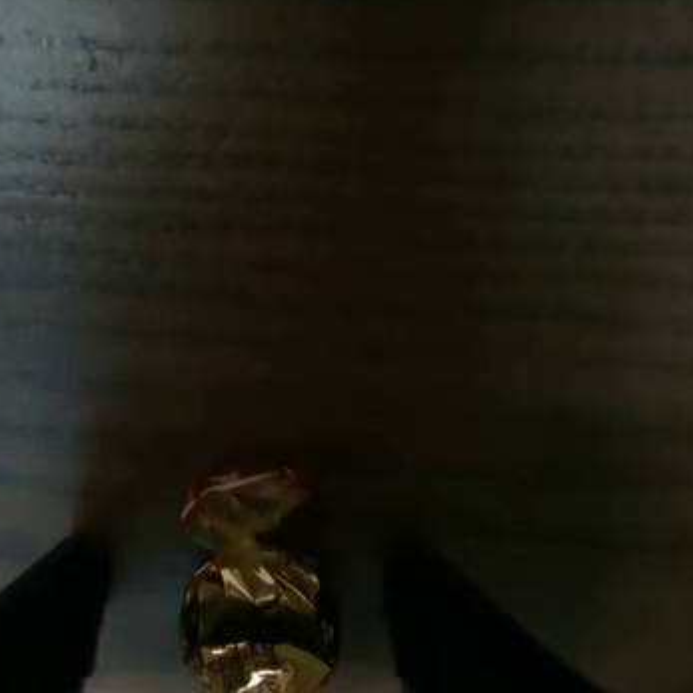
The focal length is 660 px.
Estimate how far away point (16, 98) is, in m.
0.072
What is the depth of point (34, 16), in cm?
6.8
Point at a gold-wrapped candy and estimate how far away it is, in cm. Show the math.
Position in the image: (258, 622)
Opposite edges: (192, 581), (318, 581)
Apparent size = 318 - 192 = 126 px
Real size ≈ 1.6 cm
Depth = focal length · real size / apparent size = 660 · 1.6 / 126 = 8.4 cm
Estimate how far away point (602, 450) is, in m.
0.087
